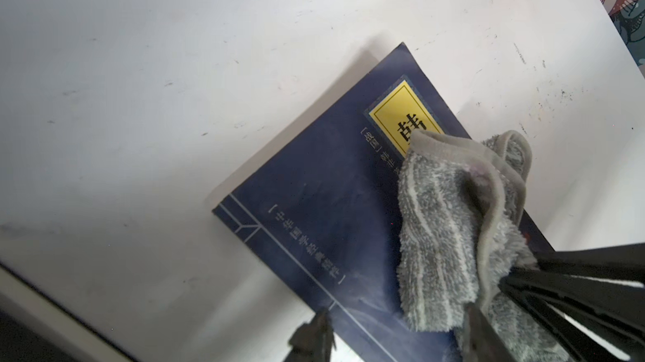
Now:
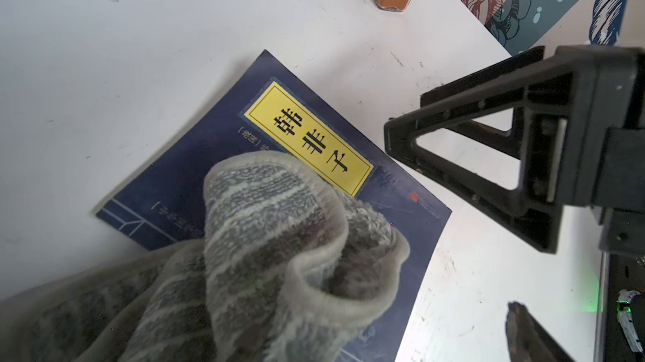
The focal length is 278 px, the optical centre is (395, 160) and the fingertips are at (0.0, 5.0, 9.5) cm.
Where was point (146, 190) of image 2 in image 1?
[264, 188]
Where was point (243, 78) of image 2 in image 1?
[373, 71]
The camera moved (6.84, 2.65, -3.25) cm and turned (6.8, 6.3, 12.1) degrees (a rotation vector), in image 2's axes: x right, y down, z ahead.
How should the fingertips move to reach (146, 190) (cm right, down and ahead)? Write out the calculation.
In image 1: (264, 188)
Lens distortion: small
Corrected for the turn = (264, 188) rotated by (-6.8, -6.3, -12.1) degrees = (234, 257)
Disparity in x = 234 - 146 = 88 px
Pixels from centre = 234 - 395 = -161 px
Depth = (focal length × move right - pixels from centre × move ahead) / disparity = (278 × 6.84 - (-161) × (-3.25)) / 88 = (1901.52 - 523.25) / 88 = 1378.27 / 88 = 15.7 cm
Right of the camera = (x - centre x) × depth / focal length = (146 - 395) × 15.7 / 278 = -14.1 cm
Down from the camera = (y - centre y) × depth / focal length = (190 - 160) × 15.7 / 278 = 1.7 cm
Offset = (right, down, depth) - fingertips = (-14.1, 1.7, 15.7) - (0.0, 5.0, 9.5) = (-14.1, -3.3, 6.2) cm
Would the fingertips close on that exact spot? no
